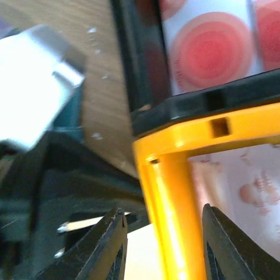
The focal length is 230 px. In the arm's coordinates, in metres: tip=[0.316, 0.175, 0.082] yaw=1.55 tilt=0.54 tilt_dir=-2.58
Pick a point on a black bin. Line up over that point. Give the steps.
Black bin: at (136, 70)
Spot straight below the gripper: (187, 194)
Offset right in the picture ≈ -0.023 m
Offset up in the picture ≈ 0.072 m
Picture right, in the arm's axes = (cos(yaw), sin(yaw)) = (cos(1.55), sin(1.55)) = (0.021, 1.000)
Picture up, in the arm's axes = (-sin(yaw), cos(yaw)) = (-1.000, 0.021)
Move = offset right × picture right + offset up × picture up = -0.023 × (0.021, 1.000) + 0.072 × (-1.000, 0.021) = (-0.072, -0.021) m
Goal = tip + move = (0.316, 0.175) + (-0.072, -0.021) = (0.244, 0.154) m
Distance to move = √((-0.072)² + (-0.021)²) = 0.075 m
Lined up before the move (within 0.02 m)? 0.075 ≥ 0.02, so no
